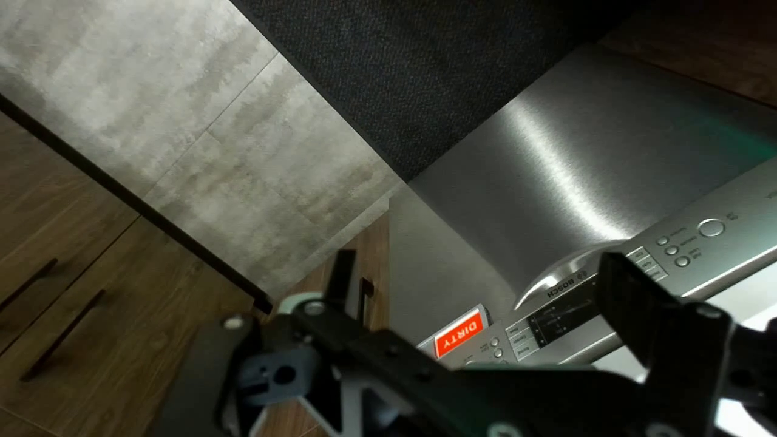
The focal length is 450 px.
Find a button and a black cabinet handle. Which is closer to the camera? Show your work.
Button: at (711, 226), depth: about 44.4 cm
Black cabinet handle: at (36, 368), depth: about 78.5 cm
Comparison: 44.4 < 78.5
Answer: button
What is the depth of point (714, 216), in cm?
45.0
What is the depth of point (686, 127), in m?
0.58
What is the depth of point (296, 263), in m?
1.38
